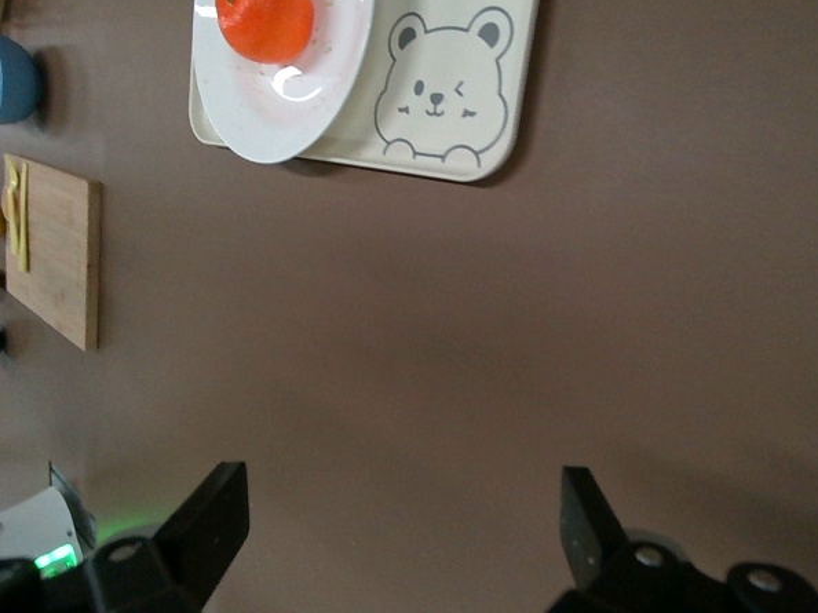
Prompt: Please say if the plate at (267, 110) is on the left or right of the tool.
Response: left

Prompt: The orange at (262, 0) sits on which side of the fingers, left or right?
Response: left

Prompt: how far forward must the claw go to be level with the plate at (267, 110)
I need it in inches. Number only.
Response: 12.9

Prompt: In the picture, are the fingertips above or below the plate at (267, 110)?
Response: below

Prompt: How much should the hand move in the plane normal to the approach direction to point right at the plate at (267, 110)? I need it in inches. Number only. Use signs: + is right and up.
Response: (-5.6, 6.9)

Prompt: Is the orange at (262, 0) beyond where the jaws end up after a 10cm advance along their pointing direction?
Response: yes

